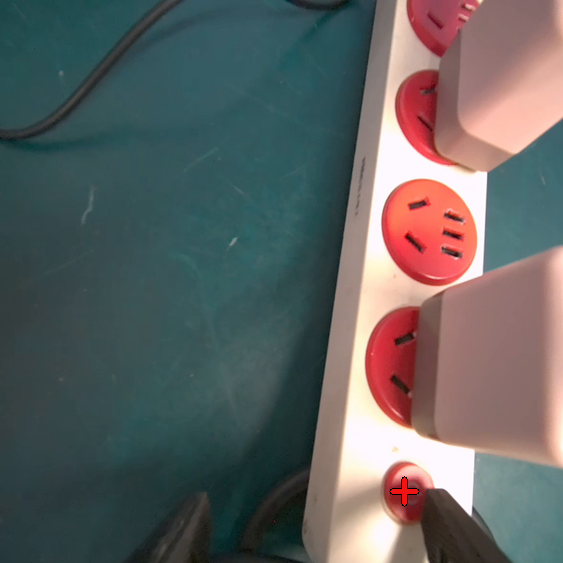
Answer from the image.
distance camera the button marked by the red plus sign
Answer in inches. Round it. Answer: 4
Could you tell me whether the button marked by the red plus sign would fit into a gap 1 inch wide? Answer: Yes
